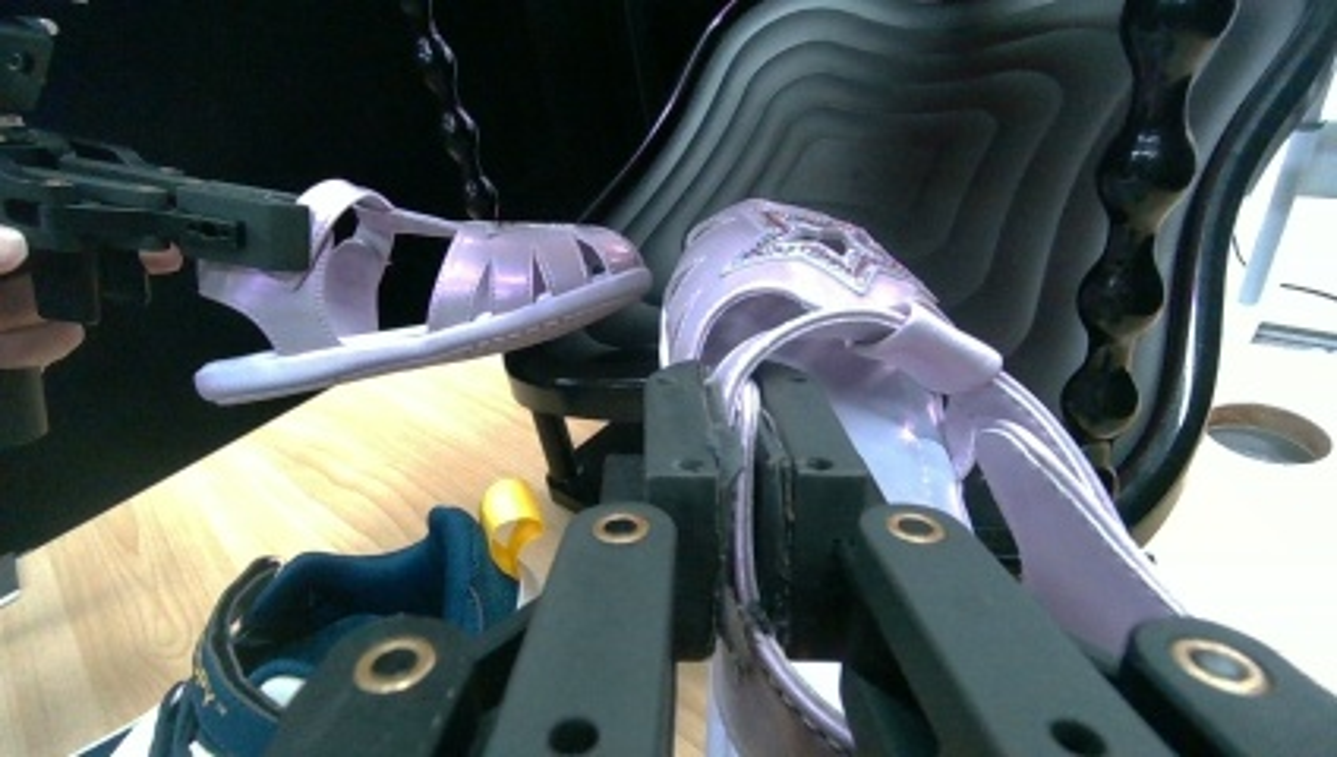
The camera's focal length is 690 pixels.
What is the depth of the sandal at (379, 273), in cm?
24.9
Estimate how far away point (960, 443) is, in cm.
13.8
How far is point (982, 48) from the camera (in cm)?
30.3
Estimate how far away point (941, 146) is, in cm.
28.7
